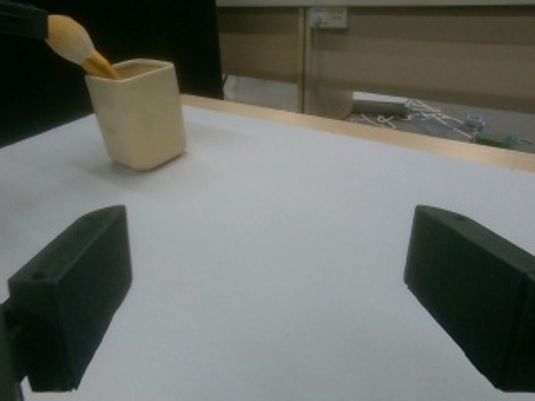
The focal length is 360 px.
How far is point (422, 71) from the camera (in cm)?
142.2
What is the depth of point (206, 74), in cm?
131.9
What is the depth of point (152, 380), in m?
0.211
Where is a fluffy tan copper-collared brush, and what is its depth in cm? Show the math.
Location: (69, 42)
Opposite edges: (70, 60), (90, 40)
Span in the image = √((90 - 70)² + (60 - 40)²) = 28 px
True span ≈ 2.8 cm
Distance from the camera = focal length × true span / span in the image = 360 × 2.8 / 28 = 36.0 cm
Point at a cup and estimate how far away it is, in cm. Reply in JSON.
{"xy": [136, 102], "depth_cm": 37.6}
